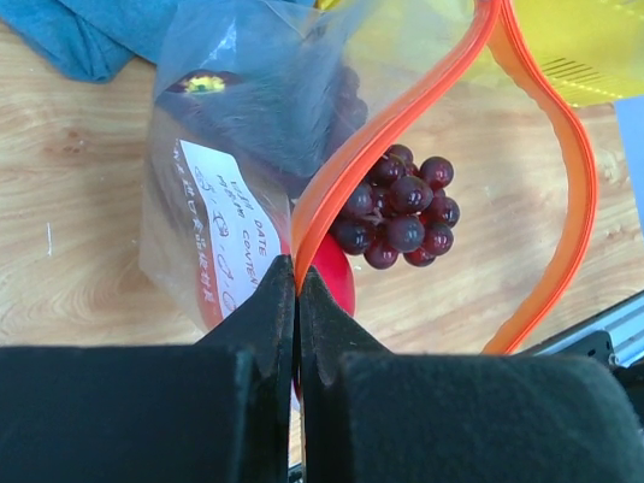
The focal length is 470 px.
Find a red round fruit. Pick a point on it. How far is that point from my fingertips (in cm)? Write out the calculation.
Where the fingertips would meet: at (296, 272), depth ≈ 14.9 cm
Red round fruit: at (439, 239), depth ≈ 23.9 cm
Ahead = object depth - fingertip depth = 23.9 - 14.9 = 9.0 cm
Right of the fingertips ≈ 7.3 cm
Down from the fingertips ≈ -0.6 cm
Total distance = sqrt(ahead^2 + right^2 + down^2) = sqrt(9.0^2 + 7.3^2 + (-0.6)^2) = 11.6 cm
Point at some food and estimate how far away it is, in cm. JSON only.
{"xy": [400, 212], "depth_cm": 22.8}
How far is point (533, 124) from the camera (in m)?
0.557
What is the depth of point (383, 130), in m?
0.119
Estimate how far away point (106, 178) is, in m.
0.327
